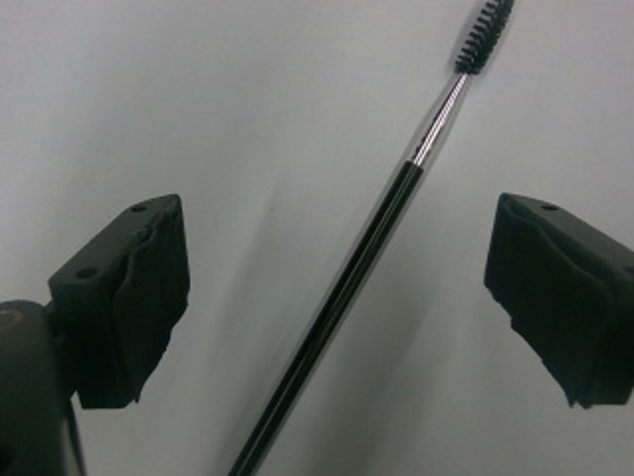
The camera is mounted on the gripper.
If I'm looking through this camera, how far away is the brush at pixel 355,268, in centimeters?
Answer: 13.0 cm
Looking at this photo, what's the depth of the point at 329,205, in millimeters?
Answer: 133 mm
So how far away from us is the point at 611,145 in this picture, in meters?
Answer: 0.132 m
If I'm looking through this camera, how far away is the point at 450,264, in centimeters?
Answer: 13.3 cm
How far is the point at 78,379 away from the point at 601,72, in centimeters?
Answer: 16.0 cm
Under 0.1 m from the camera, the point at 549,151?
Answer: no
